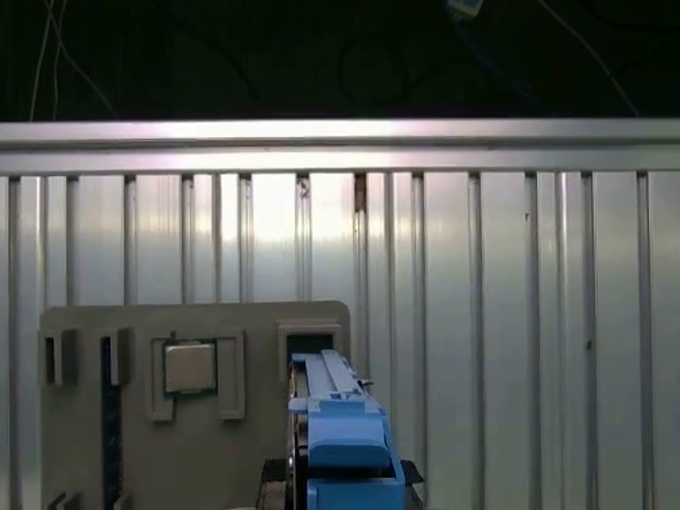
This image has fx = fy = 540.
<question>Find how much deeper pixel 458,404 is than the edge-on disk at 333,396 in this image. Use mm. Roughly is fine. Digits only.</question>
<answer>226</answer>
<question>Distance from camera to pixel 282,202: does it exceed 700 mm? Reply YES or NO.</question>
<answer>NO</answer>
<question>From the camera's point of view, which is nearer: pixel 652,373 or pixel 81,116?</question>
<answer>pixel 652,373</answer>
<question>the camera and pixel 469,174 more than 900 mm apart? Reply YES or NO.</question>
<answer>NO</answer>
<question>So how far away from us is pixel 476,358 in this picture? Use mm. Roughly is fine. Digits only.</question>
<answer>380</answer>
